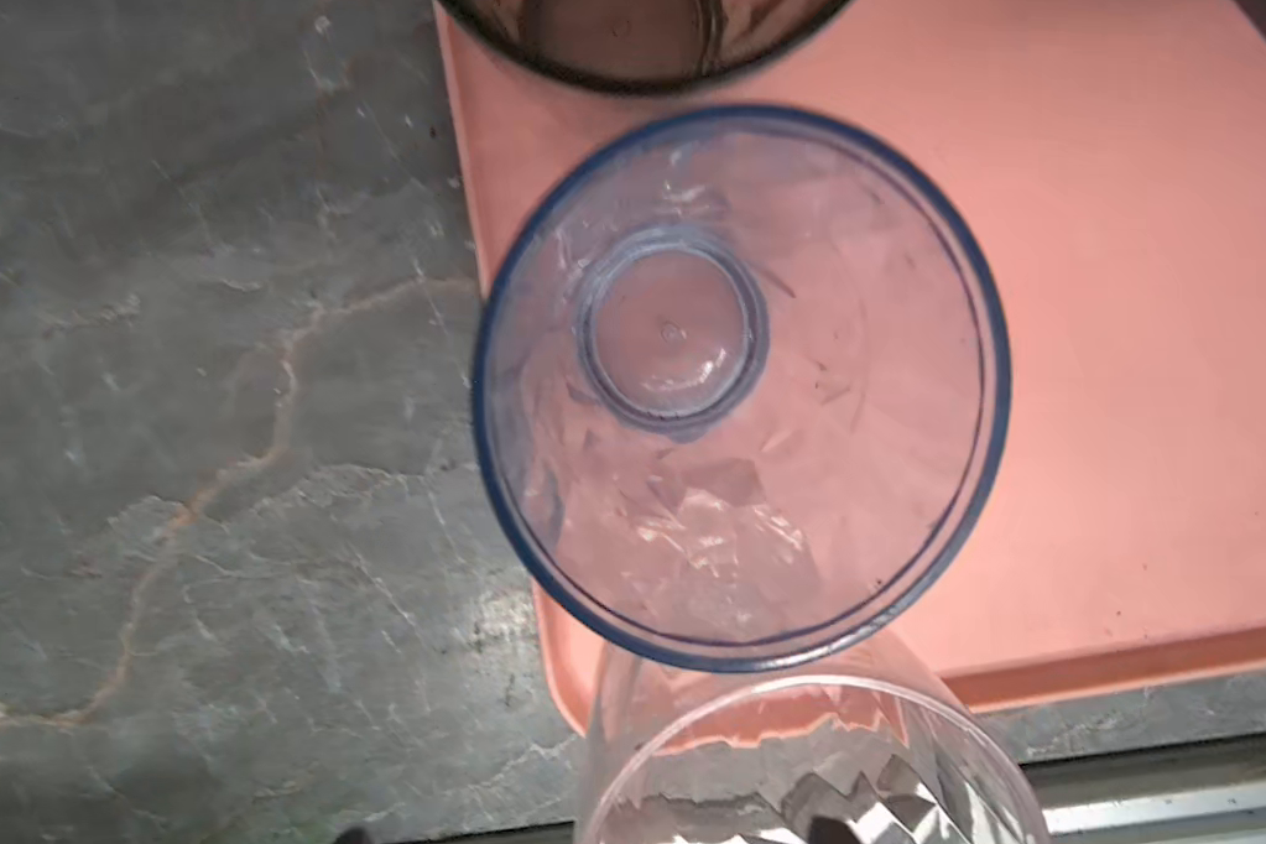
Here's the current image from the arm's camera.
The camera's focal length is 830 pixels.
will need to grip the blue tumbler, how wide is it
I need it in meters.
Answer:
It's about 0.082 m across.
